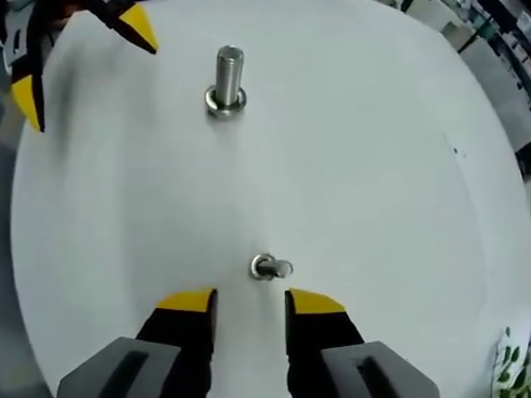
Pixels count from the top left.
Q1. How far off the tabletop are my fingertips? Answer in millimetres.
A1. 31

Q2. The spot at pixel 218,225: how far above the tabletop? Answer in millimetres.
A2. 0

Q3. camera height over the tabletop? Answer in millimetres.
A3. 168

